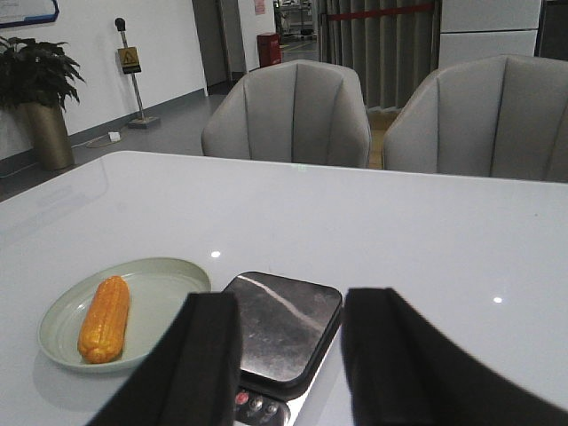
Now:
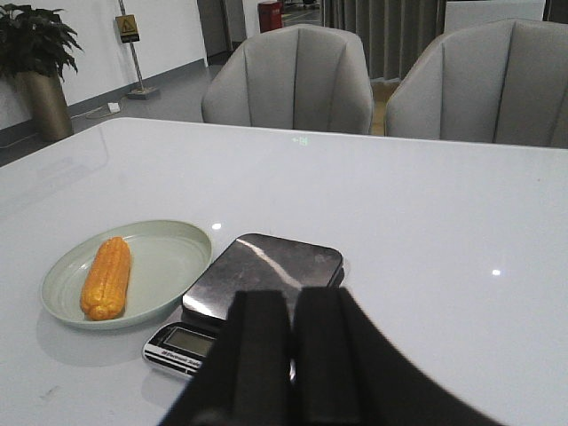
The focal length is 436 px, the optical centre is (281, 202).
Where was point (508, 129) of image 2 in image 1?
[504, 161]
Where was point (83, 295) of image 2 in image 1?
[81, 337]
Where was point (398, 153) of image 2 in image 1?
[396, 188]
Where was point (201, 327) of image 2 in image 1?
hidden
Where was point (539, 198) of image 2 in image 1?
[536, 234]
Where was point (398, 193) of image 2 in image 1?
[397, 228]
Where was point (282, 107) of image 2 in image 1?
[281, 140]
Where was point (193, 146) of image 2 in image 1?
[192, 180]
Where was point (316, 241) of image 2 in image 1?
[315, 280]
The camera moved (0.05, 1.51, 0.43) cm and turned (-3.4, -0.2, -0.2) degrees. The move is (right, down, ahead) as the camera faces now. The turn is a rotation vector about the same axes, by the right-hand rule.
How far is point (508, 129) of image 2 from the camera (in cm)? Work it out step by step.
Same point in image 1: (504, 161)
Lens distortion: small
Without the rotation = (504, 161) rotated by (3.4, 0.2, 0.2) degrees = (508, 135)
Shift in y = 135 − 129 = 6 px, too small to triangulate
Depth ≈ 105.7 cm
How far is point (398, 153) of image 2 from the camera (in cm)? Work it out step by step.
Same point in image 1: (396, 188)
Lens distortion: small
Without the rotation = (396, 188) rotated by (3.4, 0.2, 0.2) degrees = (398, 162)
Shift in y = 162 − 153 = 9 px, too small to triangulate
Depth ≈ 80.8 cm
